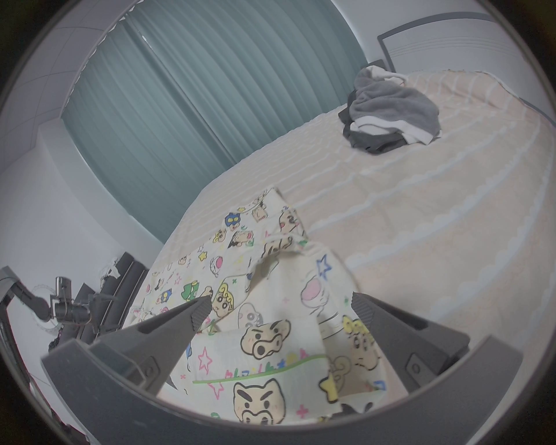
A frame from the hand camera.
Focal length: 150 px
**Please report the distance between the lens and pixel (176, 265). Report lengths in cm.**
37.6 cm

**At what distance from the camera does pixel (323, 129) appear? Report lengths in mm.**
593 mm

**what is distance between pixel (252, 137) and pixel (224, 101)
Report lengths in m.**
0.418 m

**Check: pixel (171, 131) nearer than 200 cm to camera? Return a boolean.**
true

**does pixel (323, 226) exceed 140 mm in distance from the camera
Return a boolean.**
true

